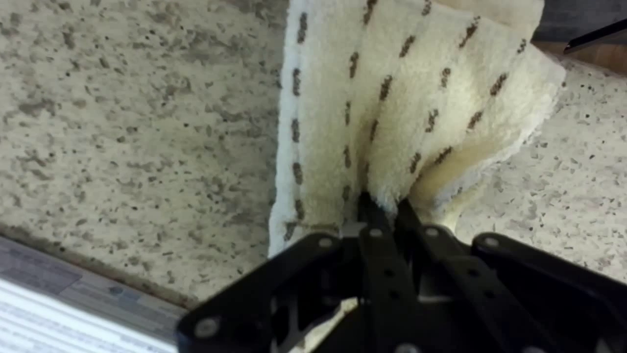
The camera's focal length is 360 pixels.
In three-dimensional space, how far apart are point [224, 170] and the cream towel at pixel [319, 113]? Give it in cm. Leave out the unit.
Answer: 5.8
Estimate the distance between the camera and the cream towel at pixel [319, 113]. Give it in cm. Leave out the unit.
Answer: 14.7
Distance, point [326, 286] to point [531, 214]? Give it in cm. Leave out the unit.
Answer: 12.7
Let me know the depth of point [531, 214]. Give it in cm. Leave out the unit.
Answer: 18.6
